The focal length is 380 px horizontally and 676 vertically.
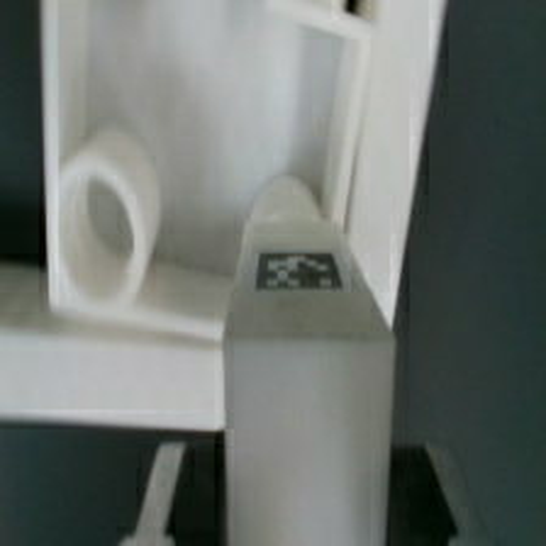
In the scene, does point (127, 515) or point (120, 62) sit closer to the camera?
point (120, 62)

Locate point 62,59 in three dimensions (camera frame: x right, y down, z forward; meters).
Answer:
(-0.080, -0.044, 0.144)

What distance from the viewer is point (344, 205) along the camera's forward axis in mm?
156

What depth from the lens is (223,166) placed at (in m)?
0.172

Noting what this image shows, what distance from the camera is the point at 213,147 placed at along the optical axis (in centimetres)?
17.0

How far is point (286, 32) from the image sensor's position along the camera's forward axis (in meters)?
0.162

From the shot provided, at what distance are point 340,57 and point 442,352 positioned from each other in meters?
0.104

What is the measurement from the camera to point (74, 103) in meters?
0.156

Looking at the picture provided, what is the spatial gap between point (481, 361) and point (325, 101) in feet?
0.387

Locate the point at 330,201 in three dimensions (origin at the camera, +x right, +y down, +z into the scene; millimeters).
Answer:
(23, -16, 163)

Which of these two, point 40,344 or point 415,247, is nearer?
point 40,344

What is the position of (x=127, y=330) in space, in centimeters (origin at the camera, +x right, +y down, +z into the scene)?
(-6.1, 1.4, 15.9)

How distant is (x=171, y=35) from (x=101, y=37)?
0.028 meters

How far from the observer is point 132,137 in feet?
0.546

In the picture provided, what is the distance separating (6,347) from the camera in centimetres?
15.1

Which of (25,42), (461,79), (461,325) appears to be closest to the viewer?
(25,42)

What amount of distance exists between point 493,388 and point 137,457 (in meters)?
0.192

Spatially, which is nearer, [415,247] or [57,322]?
[57,322]

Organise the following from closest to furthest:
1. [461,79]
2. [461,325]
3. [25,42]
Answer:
[25,42] → [461,79] → [461,325]

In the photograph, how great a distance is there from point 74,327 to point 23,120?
1.95 inches

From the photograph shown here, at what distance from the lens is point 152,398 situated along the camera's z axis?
161mm

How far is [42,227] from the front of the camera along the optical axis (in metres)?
0.162

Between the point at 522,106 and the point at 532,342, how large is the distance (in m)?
0.075
